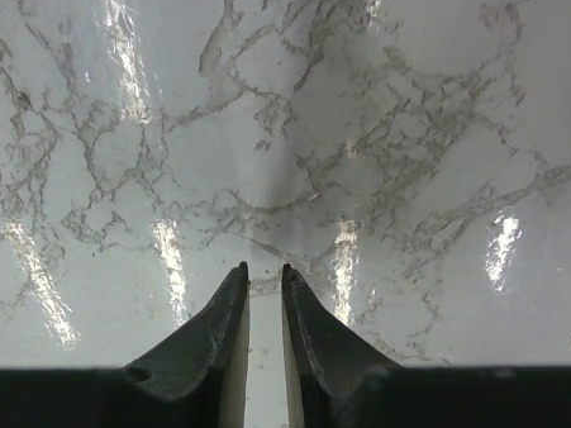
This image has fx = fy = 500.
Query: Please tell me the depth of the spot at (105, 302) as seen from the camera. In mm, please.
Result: 178mm
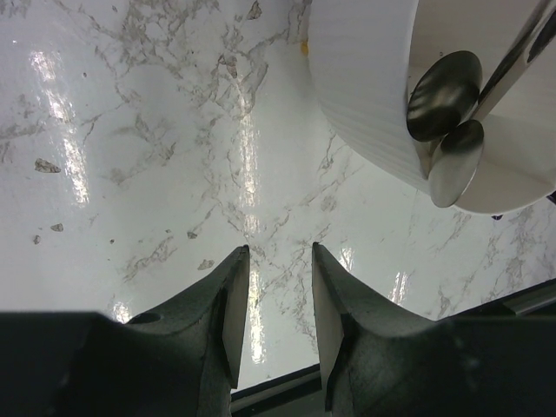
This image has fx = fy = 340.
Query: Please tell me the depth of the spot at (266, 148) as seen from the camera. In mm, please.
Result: 203mm
